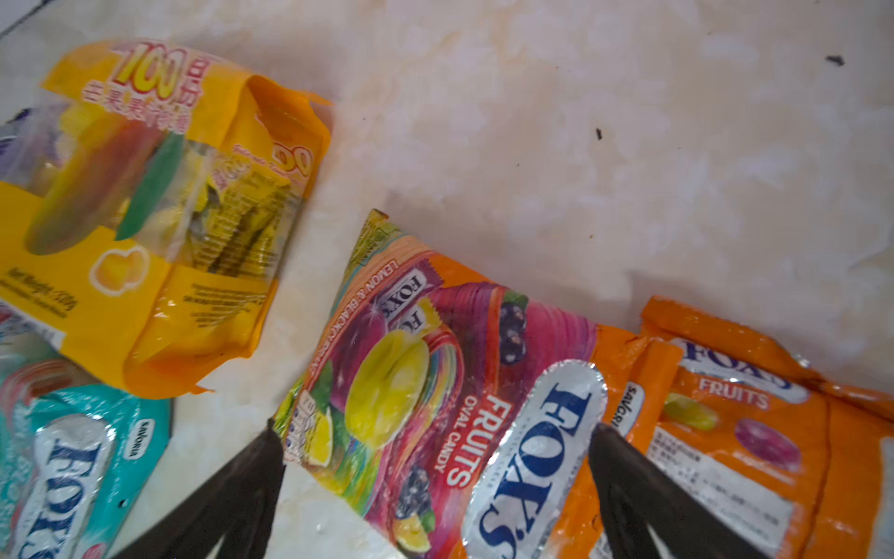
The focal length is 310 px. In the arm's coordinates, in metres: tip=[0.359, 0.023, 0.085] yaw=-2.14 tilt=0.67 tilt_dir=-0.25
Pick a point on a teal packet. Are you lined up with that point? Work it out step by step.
Teal packet: pixel (85, 437)
Spot straight below the gripper: (451, 411)
Error right in the image ≈ -0.202 m
Error up in the image ≈ -0.024 m
Image right, in the arm's axes = (cos(yaw), sin(yaw)) = (cos(-2.14), sin(-2.14)) = (-0.539, -0.842)
Image up, in the arm's axes = (-sin(yaw), cos(yaw)) = (0.842, -0.539)
Move = error right · image right + error up · image up = -0.202 · (-0.539, -0.842) + (-0.024) · (0.842, -0.539) = (0.089, 0.183) m
Goal = tip + move = (0.359, 0.023) + (0.089, 0.183) = (0.448, 0.206) m
Distance to move = √(0.089² + 0.183²) = 0.203 m
Lined up (within 0.02 m)? 0.203 ≥ 0.02, so no
